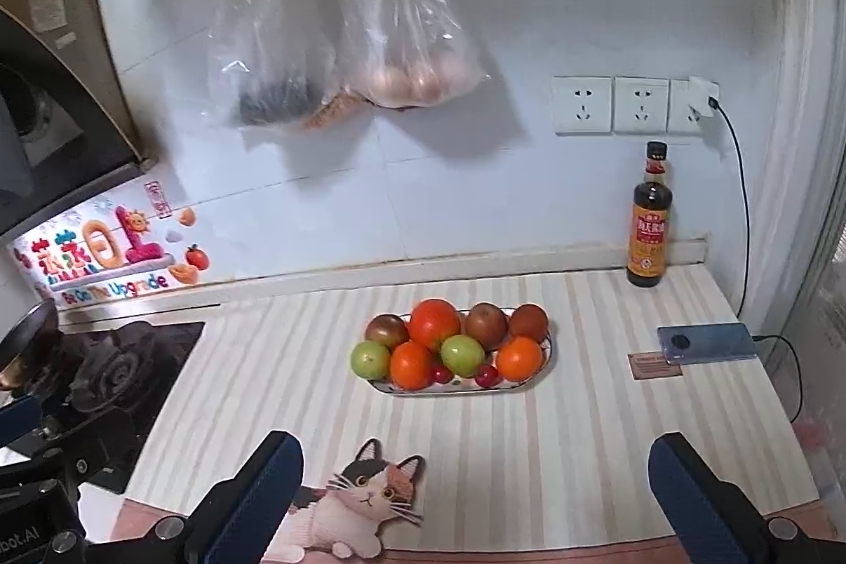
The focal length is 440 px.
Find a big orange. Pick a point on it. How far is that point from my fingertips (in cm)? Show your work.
Where the fingertips would meet: pixel (478, 433), depth ~ 12.9 cm
Big orange: pixel (521, 357), depth ~ 54.6 cm
Ahead = object depth - fingertip depth = 54.6 - 12.9 = 41.7 cm
Right of the fingertips ~ 5.7 cm
Down from the fingertips ~ 1.9 cm
Total distance = sqrt(ahead**2 + right**2 + down**2) = sqrt(41.7**2 + 5.7**2 + 1.9**2) = 42.1 cm
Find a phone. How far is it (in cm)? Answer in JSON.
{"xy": [689, 344], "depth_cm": 58.8}
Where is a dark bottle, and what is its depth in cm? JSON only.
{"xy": [646, 265], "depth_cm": 67.1}
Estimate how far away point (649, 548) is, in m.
0.391
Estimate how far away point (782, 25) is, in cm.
38.6
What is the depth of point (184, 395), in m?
0.624
